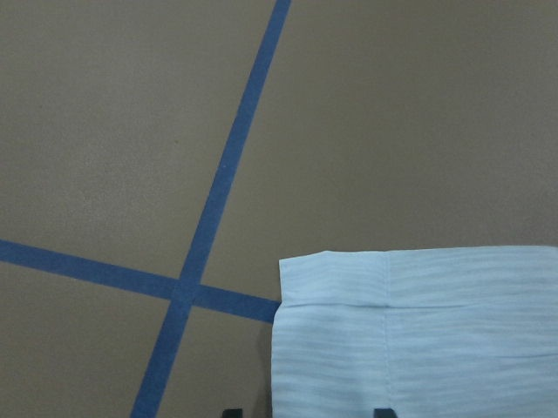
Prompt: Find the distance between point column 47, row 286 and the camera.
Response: 18.5 cm

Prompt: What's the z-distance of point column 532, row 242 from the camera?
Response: 19.3 cm

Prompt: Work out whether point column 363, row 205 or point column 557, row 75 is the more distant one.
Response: point column 557, row 75

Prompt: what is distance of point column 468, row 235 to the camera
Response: 19.5 cm

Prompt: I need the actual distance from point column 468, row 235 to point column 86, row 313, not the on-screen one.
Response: 18.0 cm

